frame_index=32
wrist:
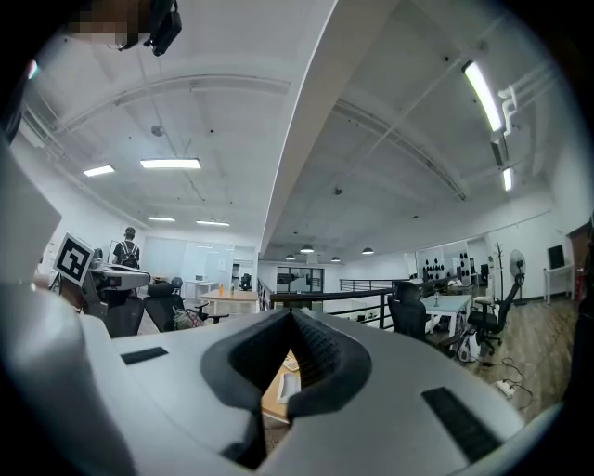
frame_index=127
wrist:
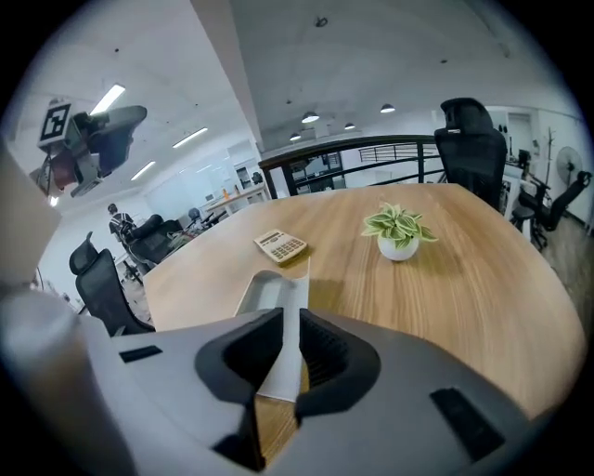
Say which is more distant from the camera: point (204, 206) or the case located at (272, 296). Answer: Point (204, 206)
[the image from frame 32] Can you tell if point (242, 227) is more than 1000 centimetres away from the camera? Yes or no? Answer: No
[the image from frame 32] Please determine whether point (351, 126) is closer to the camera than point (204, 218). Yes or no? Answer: Yes
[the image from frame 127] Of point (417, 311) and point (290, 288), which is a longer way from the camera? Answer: Point (290, 288)
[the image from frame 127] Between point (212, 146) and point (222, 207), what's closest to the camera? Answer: Point (222, 207)
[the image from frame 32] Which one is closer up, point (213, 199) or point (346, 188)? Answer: Point (346, 188)
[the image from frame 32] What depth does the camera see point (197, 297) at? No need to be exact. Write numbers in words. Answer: Four hundred twenty centimetres
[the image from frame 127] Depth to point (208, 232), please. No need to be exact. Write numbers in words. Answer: Sixty-six centimetres
